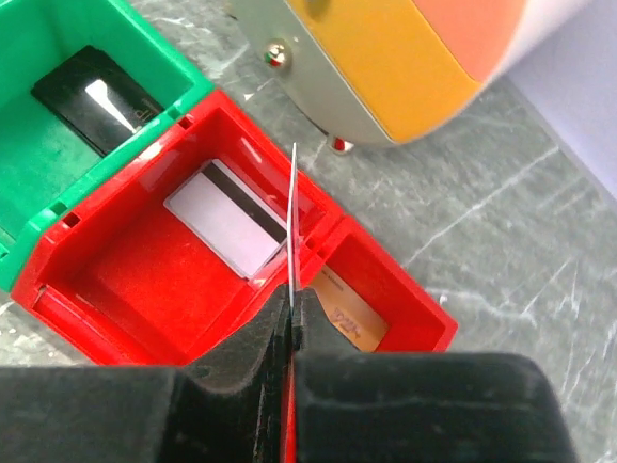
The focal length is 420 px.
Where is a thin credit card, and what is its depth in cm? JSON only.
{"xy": [94, 96], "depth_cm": 31.4}
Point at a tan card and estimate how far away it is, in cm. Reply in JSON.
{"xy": [354, 319], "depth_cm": 35.9}
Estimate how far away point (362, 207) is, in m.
0.388
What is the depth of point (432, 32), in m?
0.222
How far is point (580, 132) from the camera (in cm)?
47.7
